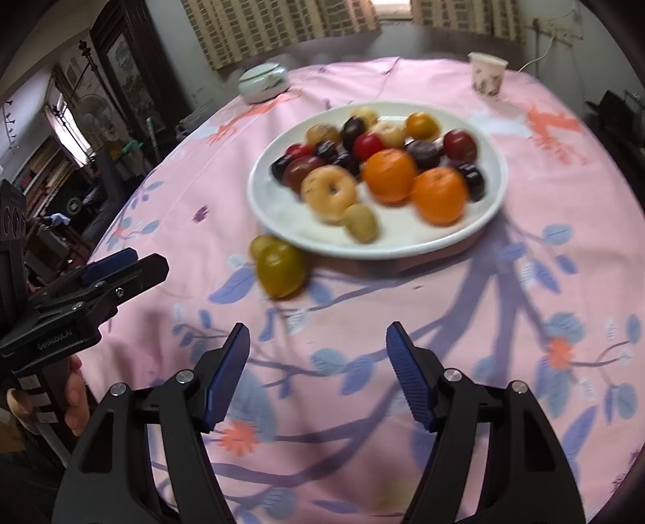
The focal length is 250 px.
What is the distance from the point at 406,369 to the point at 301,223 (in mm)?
158

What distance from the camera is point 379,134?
22.2 cm

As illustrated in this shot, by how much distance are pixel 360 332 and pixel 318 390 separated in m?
0.047

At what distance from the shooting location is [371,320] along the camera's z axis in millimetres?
162

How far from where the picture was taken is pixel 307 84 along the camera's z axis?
496 millimetres

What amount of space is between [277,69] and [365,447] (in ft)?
2.327

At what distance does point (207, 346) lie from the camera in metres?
0.181

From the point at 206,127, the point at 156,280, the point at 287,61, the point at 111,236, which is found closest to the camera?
the point at 156,280

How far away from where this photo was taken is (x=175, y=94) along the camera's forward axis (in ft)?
3.807

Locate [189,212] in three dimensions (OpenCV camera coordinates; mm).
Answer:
(-179, -70, 304)

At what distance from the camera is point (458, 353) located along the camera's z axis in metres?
0.132

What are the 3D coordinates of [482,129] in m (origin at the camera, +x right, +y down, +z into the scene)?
(0.219, -0.179, 0.243)

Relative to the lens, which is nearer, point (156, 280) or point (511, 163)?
point (156, 280)

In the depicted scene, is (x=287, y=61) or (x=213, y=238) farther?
(x=287, y=61)

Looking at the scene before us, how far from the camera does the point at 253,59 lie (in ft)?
3.177

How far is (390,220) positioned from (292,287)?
0.096 metres

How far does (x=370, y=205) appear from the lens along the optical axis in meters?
0.212

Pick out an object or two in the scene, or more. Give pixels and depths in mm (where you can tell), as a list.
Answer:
- white oval plate (403, 236): 184 mm
- small yellow-green fruit (261, 245)
- larger olive-yellow fruit (281, 269): 168 mm
- paper cup (487, 74)
- lidded ceramic jar (263, 82): 473 mm
